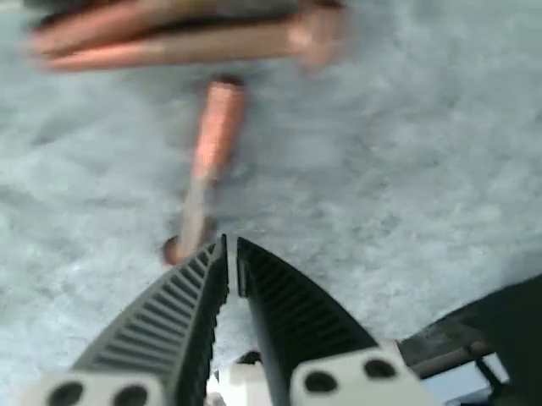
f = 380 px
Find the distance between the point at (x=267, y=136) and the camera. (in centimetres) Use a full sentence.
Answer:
Relative to the camera, the point at (x=267, y=136) sits at a depth of 11.9 cm.
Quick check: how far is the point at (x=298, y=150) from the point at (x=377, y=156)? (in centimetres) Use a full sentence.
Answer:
The point at (x=298, y=150) and the point at (x=377, y=156) are 2.7 cm apart.
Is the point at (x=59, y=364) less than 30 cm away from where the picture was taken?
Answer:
yes
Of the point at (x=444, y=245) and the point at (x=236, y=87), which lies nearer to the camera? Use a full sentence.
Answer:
Between the point at (x=444, y=245) and the point at (x=236, y=87), the one that comes first in depth is the point at (x=236, y=87).
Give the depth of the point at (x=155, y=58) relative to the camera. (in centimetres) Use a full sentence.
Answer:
From the viewpoint of this photo, the point at (x=155, y=58) is 9.8 cm away.
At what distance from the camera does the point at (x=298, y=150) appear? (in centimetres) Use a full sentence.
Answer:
The camera sees the point at (x=298, y=150) at a depth of 12.3 cm.
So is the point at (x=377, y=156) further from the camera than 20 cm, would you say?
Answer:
no
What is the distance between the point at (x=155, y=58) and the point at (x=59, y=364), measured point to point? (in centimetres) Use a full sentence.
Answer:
Measured in 3D, the distance from the point at (x=155, y=58) to the point at (x=59, y=364) is 16.6 cm.
